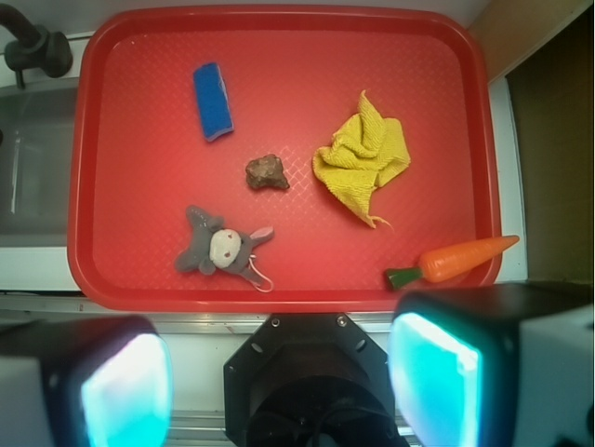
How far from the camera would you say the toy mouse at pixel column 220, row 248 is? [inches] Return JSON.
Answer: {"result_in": 11.0}
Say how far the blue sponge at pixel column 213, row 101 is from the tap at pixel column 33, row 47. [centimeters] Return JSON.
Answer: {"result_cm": 19.8}
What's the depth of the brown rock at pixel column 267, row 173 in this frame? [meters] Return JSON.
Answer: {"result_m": 0.296}
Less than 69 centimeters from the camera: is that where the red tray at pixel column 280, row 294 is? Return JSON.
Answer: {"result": true}
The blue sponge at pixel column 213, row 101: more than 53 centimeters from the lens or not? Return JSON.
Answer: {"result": false}
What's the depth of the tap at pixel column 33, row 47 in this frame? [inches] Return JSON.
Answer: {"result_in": 11.2}
